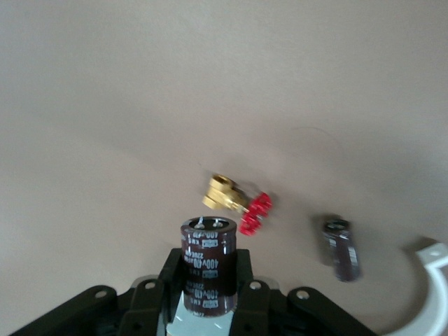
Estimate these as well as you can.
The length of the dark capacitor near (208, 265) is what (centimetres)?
I'd put the dark capacitor near (208, 265) at 5.0 centimeters.

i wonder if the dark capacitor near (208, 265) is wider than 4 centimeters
no

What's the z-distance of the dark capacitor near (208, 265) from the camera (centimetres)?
13.2 centimeters, roughly.

